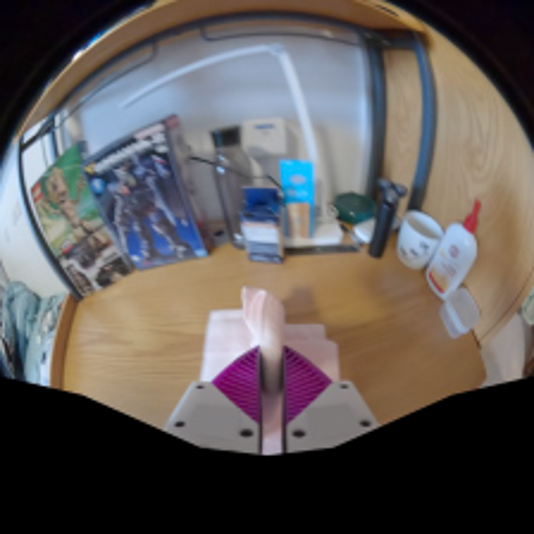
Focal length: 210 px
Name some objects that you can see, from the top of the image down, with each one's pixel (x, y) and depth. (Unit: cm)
1. white box: [263, 137]; 38.9 cm
2. clear plastic container: [232, 170]; 33.8 cm
3. light blue box: [296, 175]; 32.8 cm
4. blue box: [296, 175]; 32.8 cm
5. robot model kit box: [141, 184]; 29.3 cm
6. black electric shaver: [392, 191]; 28.6 cm
7. dark green object: [351, 208]; 46.8 cm
8. blue box: [261, 215]; 34.8 cm
9. white desk lamp: [327, 232]; 43.5 cm
10. white cup: [420, 237]; 30.4 cm

